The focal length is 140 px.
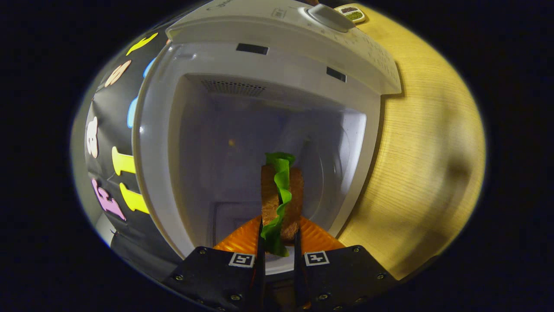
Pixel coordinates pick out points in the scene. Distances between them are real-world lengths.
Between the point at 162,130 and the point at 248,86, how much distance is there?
0.238ft

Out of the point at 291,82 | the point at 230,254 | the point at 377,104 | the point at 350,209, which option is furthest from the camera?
the point at 350,209

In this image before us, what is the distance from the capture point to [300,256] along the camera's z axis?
0.208 ft

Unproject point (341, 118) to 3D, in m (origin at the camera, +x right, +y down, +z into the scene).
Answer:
(0.081, -0.057, 0.155)

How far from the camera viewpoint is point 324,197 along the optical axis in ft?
0.625

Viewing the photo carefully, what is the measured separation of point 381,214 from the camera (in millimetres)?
133

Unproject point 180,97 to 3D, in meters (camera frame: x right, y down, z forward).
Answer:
(-0.066, -0.047, 0.068)

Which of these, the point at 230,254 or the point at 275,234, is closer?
the point at 230,254

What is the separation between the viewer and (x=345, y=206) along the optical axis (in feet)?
0.528

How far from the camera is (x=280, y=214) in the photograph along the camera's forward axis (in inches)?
3.92

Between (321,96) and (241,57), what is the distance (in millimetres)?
68

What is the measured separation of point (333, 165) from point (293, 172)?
7.9cm

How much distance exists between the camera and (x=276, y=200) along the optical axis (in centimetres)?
10.6

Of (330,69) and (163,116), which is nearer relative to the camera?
(163,116)

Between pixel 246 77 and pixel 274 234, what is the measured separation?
12.9 cm

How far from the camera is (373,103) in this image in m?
0.113

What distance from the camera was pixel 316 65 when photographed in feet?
0.259

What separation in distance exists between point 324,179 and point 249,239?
0.477 ft

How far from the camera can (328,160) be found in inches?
7.32

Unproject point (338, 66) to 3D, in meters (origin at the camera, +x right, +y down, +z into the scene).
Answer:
(0.051, -0.088, 0.083)

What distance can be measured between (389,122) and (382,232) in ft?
0.552

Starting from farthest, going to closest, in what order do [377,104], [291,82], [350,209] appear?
[350,209]
[377,104]
[291,82]

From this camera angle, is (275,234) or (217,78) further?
(275,234)
